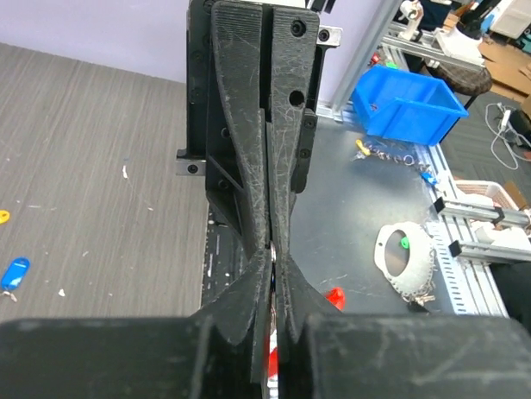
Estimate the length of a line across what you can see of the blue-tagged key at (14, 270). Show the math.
Actual span ~ 5.2 cm
Opposite edges: (6, 295), (20, 257)
Span in the image = sqrt((20 - 6)**2 + (295 - 257)**2) = 40 px
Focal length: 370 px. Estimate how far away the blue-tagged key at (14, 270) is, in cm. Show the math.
Depth = focal length * actual span / span in the image = 370 * 5.2 / 40 = 48.1 cm
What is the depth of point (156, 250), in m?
0.587
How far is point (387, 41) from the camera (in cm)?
124.2
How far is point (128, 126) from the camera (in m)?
0.719
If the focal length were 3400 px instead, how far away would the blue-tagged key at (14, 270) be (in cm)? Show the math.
Depth = focal length * actual span / span in the image = 3400 * 5.2 / 40 = 442.0 cm
